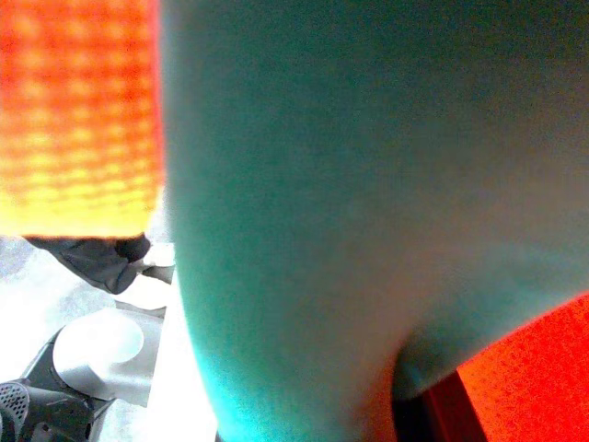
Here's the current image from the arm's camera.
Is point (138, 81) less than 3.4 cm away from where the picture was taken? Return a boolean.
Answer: False
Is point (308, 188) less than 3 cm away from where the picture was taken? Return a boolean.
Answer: False
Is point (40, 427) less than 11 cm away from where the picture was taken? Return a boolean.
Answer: False
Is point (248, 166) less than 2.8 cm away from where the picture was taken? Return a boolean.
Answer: False
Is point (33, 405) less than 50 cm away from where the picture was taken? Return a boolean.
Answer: True
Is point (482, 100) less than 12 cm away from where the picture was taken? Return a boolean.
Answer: True
